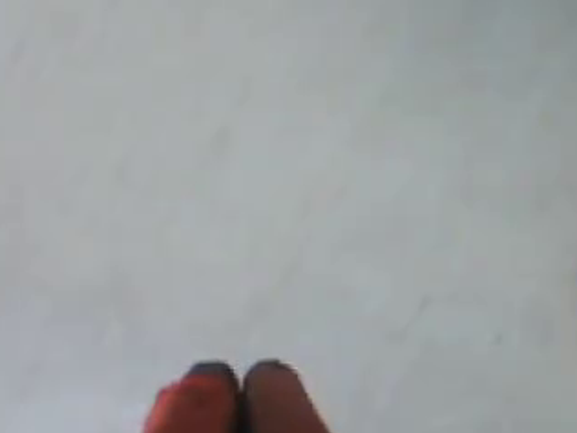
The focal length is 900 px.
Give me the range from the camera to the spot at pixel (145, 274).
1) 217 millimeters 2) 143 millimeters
1) 217 millimeters
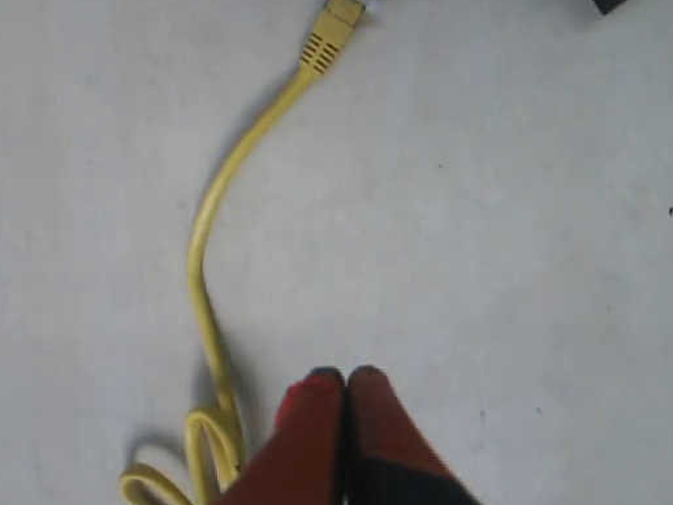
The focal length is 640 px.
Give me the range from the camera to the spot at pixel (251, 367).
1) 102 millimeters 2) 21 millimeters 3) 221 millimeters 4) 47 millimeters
3) 221 millimeters
